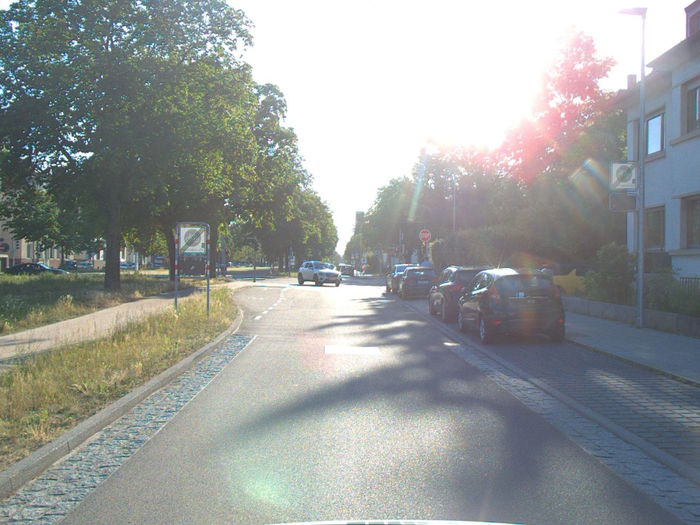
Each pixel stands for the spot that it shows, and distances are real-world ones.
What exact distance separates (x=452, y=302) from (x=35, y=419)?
13328mm

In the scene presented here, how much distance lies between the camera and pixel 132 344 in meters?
11.8

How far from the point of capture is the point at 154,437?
6.46m

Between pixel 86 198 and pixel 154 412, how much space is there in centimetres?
1815

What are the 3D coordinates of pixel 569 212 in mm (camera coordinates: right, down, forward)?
(9082, -1974, 28957)

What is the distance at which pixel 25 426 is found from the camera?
21.5 ft

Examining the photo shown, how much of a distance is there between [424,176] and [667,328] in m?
35.5

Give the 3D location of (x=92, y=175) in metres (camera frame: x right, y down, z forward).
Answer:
(-9.00, -2.90, 24.85)

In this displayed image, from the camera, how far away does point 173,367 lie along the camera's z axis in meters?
9.84

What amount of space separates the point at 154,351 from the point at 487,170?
3811cm

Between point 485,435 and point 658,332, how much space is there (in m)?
10.1

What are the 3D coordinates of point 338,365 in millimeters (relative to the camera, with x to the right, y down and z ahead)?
(-180, 1526, 10963)

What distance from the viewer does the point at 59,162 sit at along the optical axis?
87.6ft

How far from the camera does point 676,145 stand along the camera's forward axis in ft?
64.8

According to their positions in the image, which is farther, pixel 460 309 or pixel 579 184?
pixel 579 184

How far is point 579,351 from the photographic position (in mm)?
12930

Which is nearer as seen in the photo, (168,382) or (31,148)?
(168,382)

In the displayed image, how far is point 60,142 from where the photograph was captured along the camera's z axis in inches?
944

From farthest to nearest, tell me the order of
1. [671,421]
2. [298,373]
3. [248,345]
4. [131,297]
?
[131,297]
[248,345]
[298,373]
[671,421]

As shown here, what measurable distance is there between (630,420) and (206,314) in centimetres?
1223

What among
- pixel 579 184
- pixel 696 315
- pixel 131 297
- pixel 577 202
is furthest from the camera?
pixel 577 202

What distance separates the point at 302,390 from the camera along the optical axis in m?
8.88
